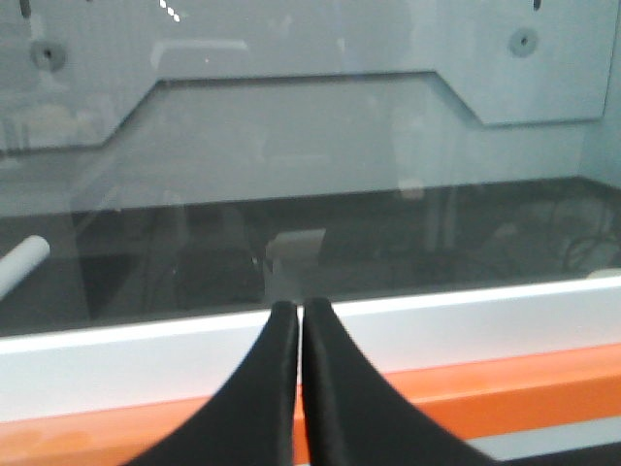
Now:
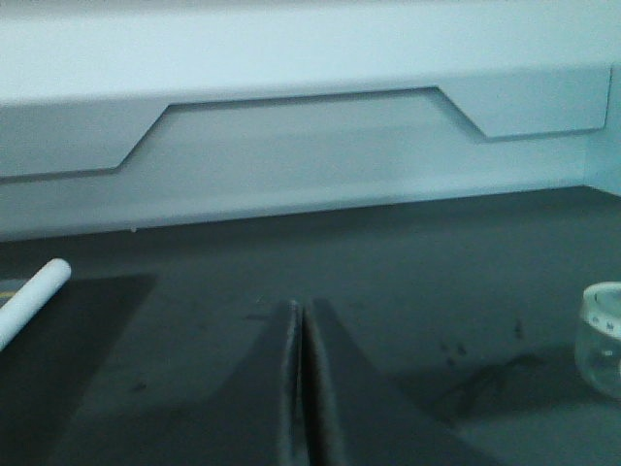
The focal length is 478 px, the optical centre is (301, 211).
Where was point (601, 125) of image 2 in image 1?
[599, 116]
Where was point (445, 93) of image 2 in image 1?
[444, 79]
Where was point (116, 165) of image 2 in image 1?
[103, 140]
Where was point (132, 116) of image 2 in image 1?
[119, 90]
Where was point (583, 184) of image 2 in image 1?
[578, 174]
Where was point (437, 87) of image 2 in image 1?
[435, 72]
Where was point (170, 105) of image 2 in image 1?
[158, 81]
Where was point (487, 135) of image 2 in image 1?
[484, 122]
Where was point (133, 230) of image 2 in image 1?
[118, 210]
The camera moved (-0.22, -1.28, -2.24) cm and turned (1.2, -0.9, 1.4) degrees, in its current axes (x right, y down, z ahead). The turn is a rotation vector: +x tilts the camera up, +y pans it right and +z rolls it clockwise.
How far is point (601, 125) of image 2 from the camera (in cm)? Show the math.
In image 1: (599, 116)
Lens distortion: small
Without the rotation = (599, 116) rotated by (-1.2, 0.9, -1.4) degrees = (606, 118)
Parallax in y = 118 - 125 = -7 px, too small to triangulate
Depth ≈ 101.7 cm
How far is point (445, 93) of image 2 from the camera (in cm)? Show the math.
In image 1: (444, 79)
Lens distortion: small
Without the rotation = (444, 79) rotated by (-1.2, 0.9, -1.4) degrees = (448, 86)
Parallax in y = 86 - 93 = -7 px, too small to triangulate
Depth ≈ 95.0 cm
